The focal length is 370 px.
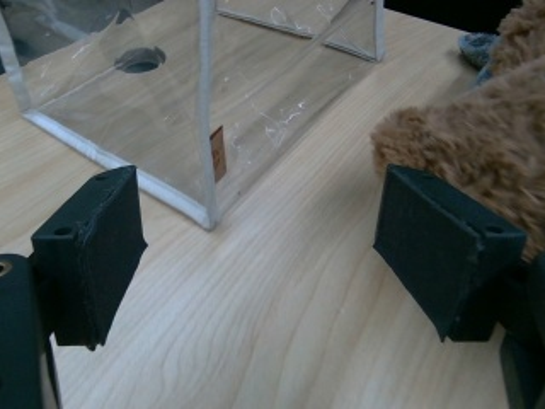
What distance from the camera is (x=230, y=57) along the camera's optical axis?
36.0cm

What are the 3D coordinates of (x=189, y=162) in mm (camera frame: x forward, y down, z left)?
(265, -30, 60)

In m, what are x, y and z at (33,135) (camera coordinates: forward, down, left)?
(0.279, -0.055, 0.192)

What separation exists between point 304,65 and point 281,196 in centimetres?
16.6

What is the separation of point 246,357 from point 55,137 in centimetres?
22.6

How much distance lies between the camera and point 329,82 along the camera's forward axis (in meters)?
0.34

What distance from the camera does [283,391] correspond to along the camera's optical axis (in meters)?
0.17

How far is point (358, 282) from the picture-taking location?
0.21m

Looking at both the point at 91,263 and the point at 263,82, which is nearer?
the point at 91,263

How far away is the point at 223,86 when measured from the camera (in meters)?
0.33

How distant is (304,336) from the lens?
0.624 ft

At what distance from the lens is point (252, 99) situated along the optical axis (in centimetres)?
31.8

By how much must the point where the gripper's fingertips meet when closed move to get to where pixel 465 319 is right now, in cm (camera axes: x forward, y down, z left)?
(-3.2, 2.7, -4.3)

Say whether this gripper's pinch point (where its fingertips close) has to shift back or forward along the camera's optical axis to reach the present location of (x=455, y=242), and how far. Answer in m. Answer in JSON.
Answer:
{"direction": "back", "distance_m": 0.034}

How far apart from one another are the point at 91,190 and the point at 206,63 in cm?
10.2

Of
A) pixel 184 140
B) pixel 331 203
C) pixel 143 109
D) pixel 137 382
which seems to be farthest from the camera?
pixel 143 109

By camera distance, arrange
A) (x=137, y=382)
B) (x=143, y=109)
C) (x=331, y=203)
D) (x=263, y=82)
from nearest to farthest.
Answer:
(x=137, y=382) → (x=331, y=203) → (x=143, y=109) → (x=263, y=82)

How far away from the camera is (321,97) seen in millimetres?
323

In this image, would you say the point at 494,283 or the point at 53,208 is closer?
the point at 494,283

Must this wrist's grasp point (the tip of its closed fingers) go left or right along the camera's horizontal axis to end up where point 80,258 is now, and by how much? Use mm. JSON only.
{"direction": "left", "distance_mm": 33}

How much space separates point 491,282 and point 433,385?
0.438ft

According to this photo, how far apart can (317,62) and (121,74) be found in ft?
0.61

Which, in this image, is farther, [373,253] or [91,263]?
[373,253]

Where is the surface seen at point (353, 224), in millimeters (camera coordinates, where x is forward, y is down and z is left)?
(238, 12, -50)

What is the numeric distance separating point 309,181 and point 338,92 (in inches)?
4.38

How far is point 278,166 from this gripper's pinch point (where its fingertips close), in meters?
0.16

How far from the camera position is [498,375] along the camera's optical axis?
18.4 cm
